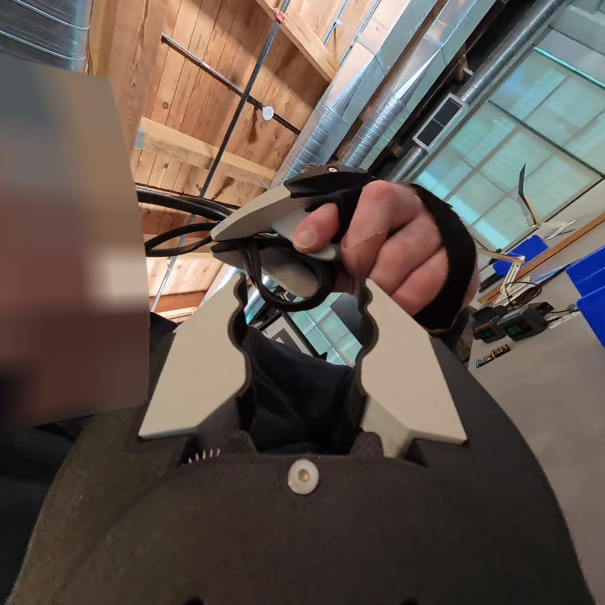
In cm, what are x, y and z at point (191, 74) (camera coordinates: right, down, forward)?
(-92.8, -191.1, 212.8)

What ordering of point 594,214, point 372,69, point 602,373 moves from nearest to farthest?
point 602,373 < point 594,214 < point 372,69

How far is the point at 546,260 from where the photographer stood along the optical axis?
4.616 feet

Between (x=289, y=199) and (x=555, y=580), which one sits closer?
(x=555, y=580)

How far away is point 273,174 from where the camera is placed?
10.752 feet

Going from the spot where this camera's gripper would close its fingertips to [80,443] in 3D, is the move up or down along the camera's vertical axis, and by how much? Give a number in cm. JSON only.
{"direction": "down", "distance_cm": 4.7}

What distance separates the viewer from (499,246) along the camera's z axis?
424.6cm

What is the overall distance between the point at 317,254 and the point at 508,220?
5372mm

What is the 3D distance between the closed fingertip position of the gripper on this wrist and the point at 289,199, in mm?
51

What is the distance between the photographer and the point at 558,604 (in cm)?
3.9

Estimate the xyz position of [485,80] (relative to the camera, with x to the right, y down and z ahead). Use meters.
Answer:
(2.501, -3.035, 3.470)

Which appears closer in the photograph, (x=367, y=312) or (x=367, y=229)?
(x=367, y=312)

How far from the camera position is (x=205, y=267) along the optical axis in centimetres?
404.1

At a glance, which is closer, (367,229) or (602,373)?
(367,229)

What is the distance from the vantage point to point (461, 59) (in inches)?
135.43

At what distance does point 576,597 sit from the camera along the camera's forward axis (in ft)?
0.130

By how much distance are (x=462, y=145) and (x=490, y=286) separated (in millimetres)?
3892

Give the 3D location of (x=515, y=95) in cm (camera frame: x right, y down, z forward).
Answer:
(327.0, -316.8, 388.8)

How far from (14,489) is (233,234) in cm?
27.7

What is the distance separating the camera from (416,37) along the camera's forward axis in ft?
9.280

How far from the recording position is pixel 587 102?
3498 millimetres

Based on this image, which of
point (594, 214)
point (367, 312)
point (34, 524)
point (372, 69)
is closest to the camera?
point (367, 312)

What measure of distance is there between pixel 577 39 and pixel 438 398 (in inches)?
239.27

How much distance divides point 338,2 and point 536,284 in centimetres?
313.2

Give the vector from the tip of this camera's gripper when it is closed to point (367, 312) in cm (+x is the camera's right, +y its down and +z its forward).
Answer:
(2.6, 1.9, -4.9)

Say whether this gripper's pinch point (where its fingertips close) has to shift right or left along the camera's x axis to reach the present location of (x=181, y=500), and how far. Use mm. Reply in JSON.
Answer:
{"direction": "left", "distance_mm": 22}

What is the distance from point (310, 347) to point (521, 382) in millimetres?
686
